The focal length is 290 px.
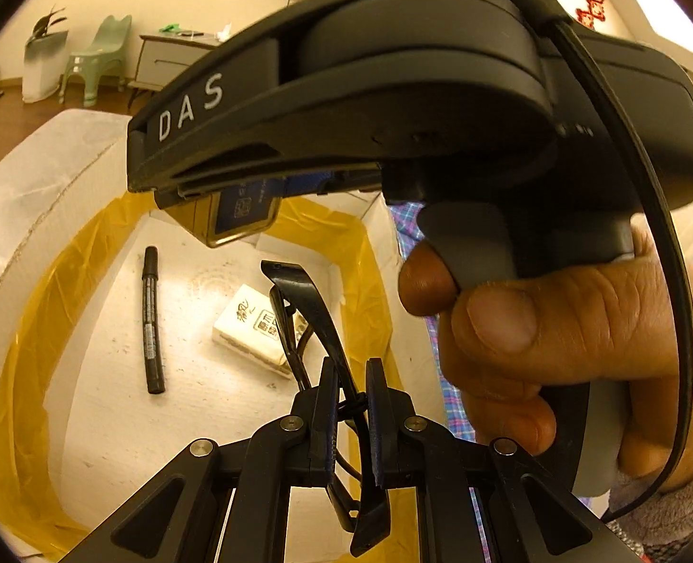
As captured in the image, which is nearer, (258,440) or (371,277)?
(258,440)

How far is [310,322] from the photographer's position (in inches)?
4.56

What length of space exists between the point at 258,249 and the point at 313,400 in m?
0.238

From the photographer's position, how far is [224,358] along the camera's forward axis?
218 millimetres

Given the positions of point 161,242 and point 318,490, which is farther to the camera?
point 161,242

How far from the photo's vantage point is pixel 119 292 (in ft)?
0.651

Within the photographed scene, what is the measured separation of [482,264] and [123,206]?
0.839 ft

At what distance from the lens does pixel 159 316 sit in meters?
0.208

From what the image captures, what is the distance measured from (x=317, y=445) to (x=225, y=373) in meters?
0.167

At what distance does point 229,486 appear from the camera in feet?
0.203

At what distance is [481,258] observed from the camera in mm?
66

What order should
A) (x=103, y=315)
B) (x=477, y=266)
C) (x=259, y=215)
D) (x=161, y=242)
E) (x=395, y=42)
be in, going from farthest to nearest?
(x=161, y=242) → (x=103, y=315) → (x=259, y=215) → (x=477, y=266) → (x=395, y=42)

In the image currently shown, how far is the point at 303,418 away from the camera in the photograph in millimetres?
82

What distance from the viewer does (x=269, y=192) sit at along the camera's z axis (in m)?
0.131

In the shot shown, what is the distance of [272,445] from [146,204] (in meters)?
0.272

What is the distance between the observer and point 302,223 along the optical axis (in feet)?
0.930

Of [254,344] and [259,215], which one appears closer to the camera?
[259,215]

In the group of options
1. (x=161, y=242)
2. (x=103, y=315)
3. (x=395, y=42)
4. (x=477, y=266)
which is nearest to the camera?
(x=395, y=42)

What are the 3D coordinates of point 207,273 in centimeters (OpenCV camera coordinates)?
(-13.1, -0.8, 25.7)

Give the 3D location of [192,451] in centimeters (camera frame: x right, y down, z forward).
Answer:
(-4.2, 4.5, 6.1)

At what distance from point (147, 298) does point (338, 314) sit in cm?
17.5

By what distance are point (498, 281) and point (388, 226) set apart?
0.569 ft

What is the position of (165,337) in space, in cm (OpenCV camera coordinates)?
(-14.6, 4.4, 20.1)
